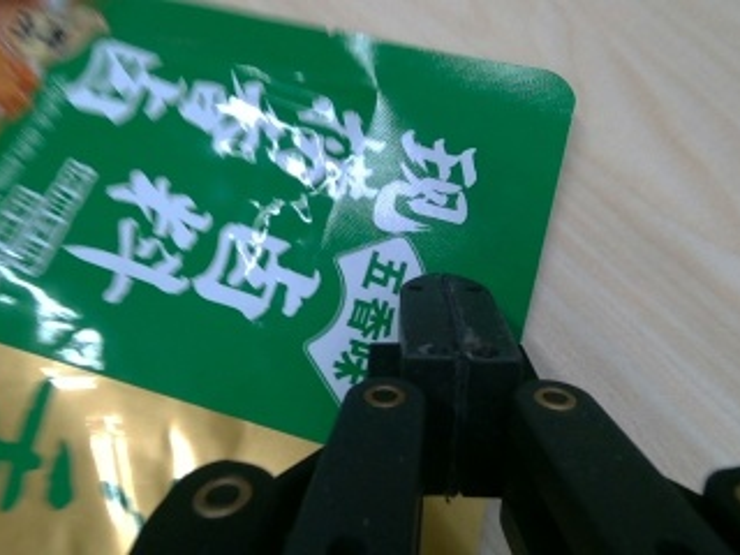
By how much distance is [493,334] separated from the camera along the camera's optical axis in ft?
0.26

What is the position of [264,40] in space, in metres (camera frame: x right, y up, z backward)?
(-0.028, 0.064, -0.136)

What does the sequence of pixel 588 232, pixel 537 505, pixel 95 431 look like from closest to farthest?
1. pixel 537 505
2. pixel 95 431
3. pixel 588 232

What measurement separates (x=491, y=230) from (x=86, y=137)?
100mm

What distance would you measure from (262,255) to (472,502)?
0.07 m

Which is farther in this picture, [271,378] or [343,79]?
[343,79]

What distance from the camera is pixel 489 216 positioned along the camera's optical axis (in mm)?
124

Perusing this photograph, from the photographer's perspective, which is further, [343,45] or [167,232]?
[343,45]

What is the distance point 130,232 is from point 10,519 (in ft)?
0.20

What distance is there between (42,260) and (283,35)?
82mm

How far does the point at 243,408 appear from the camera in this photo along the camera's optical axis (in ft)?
0.35

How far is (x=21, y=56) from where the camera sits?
0.13 metres

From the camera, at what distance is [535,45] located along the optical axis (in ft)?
0.48

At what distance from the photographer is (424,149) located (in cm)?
12.9

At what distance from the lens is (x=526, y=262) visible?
0.397 ft

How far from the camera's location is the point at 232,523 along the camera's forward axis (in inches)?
2.05

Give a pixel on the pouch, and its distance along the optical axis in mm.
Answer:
(188, 220), 117 mm

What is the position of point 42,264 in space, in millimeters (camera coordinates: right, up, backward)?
(-71, 3, -112)
